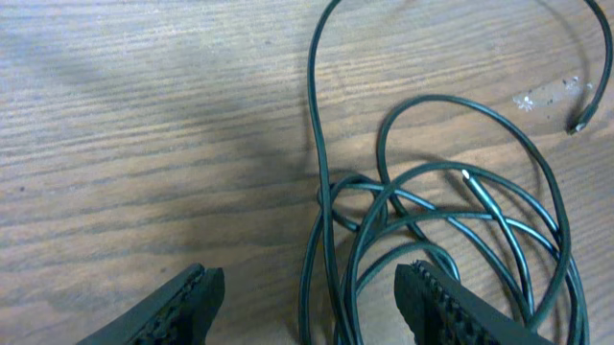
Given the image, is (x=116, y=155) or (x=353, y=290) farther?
(x=116, y=155)

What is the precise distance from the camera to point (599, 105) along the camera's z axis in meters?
0.247

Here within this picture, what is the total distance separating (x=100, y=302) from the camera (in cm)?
13.9

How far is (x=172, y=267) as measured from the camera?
0.150 metres

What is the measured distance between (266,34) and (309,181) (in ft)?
0.390

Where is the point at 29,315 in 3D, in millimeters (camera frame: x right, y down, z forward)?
(-121, 62, 133)

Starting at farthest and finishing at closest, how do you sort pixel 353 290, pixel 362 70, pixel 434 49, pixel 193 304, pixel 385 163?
pixel 434 49 → pixel 362 70 → pixel 385 163 → pixel 353 290 → pixel 193 304

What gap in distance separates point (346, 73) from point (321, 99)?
1.22 inches

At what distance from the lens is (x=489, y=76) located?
24.2cm

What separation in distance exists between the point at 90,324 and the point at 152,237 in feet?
0.141

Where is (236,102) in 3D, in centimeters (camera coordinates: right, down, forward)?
(-4.6, -4.4, 19.6)

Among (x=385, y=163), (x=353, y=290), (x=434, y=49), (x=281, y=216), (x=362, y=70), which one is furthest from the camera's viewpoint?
(x=434, y=49)

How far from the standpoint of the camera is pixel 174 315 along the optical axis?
0.239ft

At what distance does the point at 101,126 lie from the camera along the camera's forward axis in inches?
6.88

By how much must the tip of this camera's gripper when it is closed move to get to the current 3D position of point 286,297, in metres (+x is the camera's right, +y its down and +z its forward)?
(-0.010, 0.027, 0.057)

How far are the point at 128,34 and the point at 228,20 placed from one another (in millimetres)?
68

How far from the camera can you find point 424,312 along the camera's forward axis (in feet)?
0.270

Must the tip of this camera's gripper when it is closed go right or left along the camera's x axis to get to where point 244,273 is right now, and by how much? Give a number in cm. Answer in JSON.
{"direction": "left", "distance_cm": 3.1}

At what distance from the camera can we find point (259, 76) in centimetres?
20.7

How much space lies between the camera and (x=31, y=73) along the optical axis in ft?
0.598

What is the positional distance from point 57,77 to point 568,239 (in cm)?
31.6

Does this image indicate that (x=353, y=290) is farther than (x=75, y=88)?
No

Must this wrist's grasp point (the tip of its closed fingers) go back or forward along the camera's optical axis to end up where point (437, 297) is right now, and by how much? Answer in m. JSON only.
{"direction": "back", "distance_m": 0.021}

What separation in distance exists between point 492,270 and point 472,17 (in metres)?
0.219

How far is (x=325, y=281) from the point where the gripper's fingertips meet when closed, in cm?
6.7

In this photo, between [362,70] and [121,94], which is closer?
[121,94]

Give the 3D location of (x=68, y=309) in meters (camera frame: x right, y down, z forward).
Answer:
(-0.106, 0.060, 0.136)
